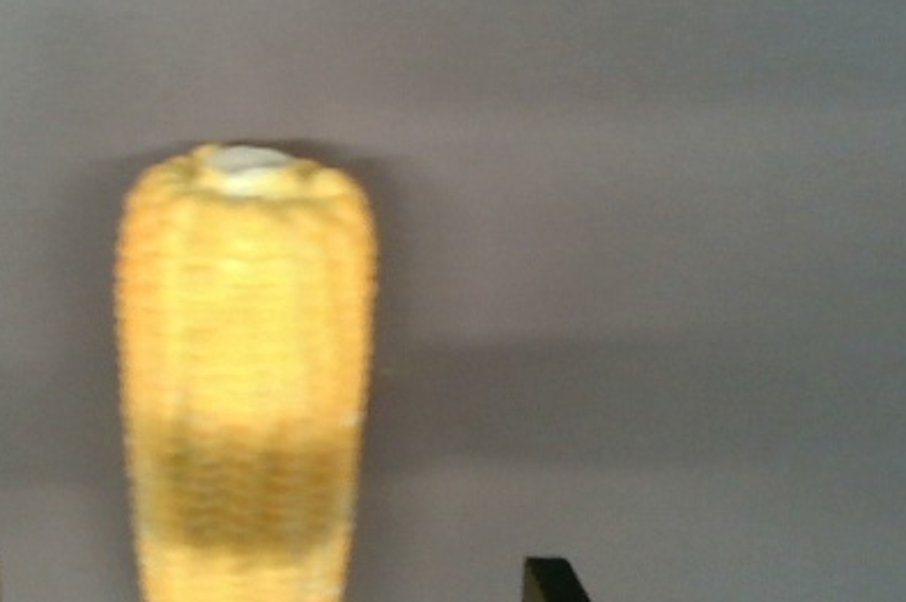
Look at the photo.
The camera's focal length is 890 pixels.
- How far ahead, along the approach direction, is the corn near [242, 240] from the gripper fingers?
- Something like 0.2 inches.
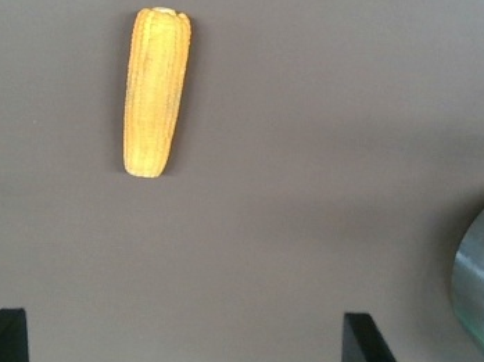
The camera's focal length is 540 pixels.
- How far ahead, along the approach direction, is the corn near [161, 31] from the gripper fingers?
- Something like 12.3 inches.
